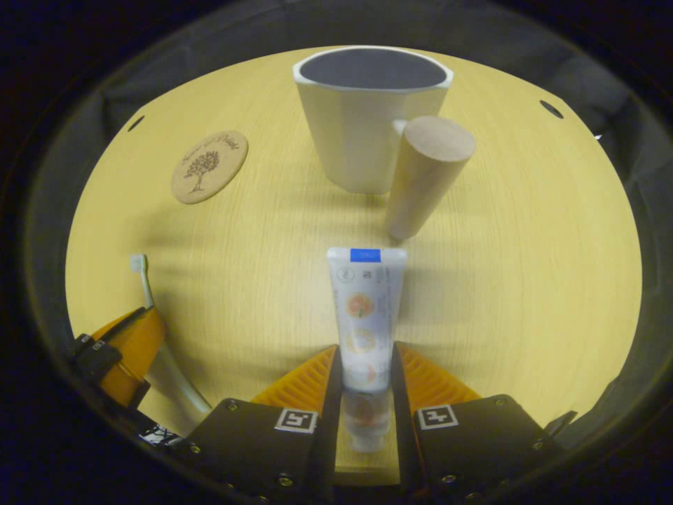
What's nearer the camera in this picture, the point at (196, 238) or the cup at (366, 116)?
The cup at (366, 116).
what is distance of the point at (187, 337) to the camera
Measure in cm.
Approximately 14.5cm.
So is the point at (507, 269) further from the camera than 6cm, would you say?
Yes.
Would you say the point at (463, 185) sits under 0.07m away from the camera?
No.
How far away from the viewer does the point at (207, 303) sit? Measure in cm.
Approximately 14.9cm.
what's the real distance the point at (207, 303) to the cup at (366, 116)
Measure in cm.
Approximately 16.9cm.
